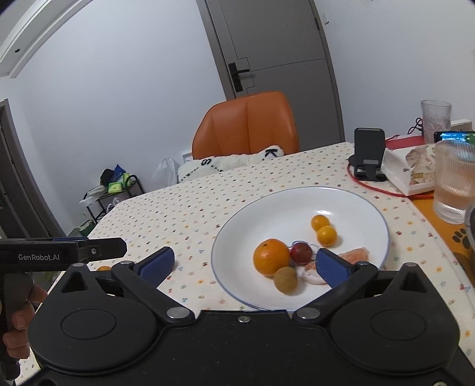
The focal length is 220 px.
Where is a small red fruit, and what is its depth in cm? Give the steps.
Position in the image: (300, 252)
Endpoints: (301, 241), (301, 265)
Apparent size = 265 − 241 = 24 px
Actual size ≈ 2.6 cm
Distance = focal length × actual size / apparent size = 220 × 2.6 / 24 = 23.8 cm
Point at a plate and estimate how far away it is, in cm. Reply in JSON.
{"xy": [282, 215], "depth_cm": 31.7}
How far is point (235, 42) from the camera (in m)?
1.375
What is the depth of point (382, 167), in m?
0.334
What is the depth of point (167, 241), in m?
0.368
